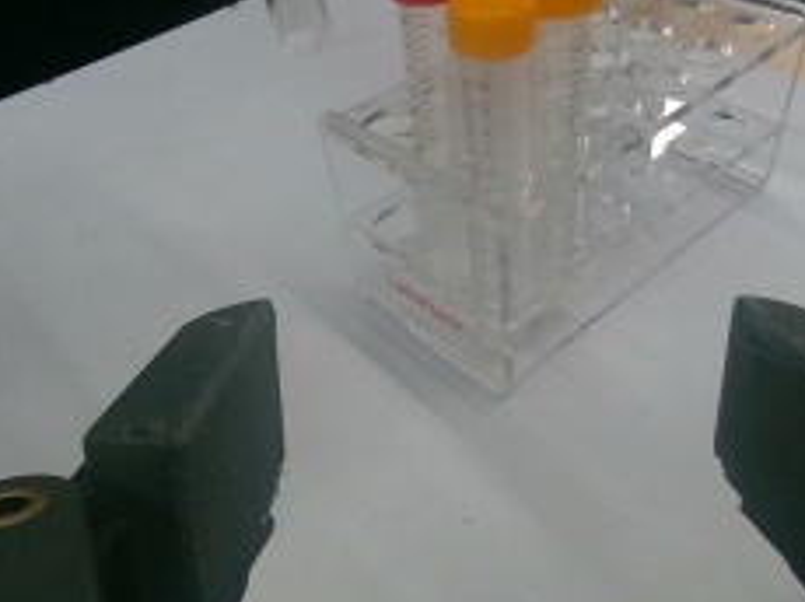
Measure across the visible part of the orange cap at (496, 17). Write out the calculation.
Physical size ≈ 1.9 cm
Endpoints: (449, 17), (533, 17)
Size in pixels = 533 - 449 = 84 px
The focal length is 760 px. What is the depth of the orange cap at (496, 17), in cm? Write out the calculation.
Distance from the camera = focal length · physical size / size in pixels = 760 · 1.9 / 84 = 17.2 cm
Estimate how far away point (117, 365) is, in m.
0.272
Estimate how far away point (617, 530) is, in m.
0.214
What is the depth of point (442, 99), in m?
0.204
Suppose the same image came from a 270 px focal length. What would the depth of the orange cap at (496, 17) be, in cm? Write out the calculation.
Distance from the camera = focal length · physical size / size in pixels = 270 · 1.9 / 84 = 6.1 cm
